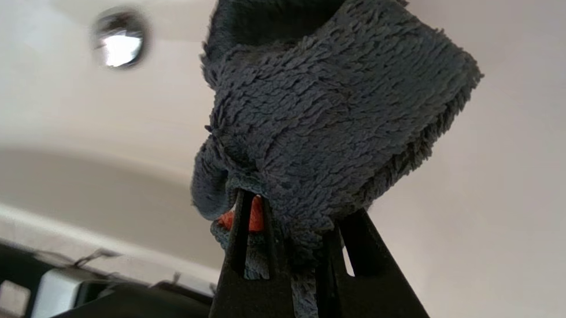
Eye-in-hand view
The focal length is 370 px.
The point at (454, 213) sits 31.9 cm from the camera.
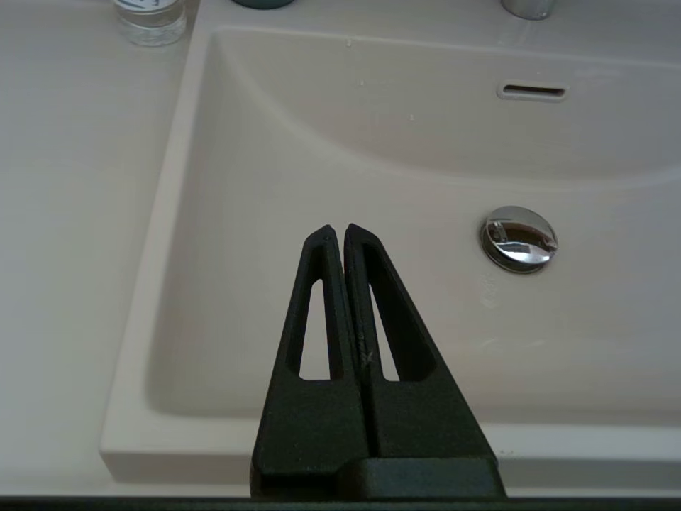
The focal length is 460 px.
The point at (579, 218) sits 47.9 cm from the camera.
